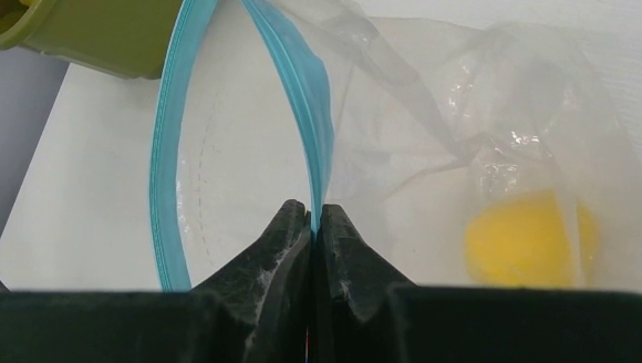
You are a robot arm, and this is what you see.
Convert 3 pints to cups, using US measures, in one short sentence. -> Three US pints equal 6 US cups.
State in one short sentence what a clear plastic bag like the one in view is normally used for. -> It is normally used for storing food or small items.
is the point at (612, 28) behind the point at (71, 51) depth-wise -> no
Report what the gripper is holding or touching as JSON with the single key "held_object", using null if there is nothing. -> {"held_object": "clear plastic bag with a blue zip edge"}
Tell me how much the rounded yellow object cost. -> I can't tell what the yellow object cost from a photo.
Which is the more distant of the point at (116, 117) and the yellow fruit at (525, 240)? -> the point at (116, 117)
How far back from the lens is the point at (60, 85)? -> roughly 69.3 cm
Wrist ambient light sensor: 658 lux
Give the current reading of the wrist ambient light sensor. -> 658 lux
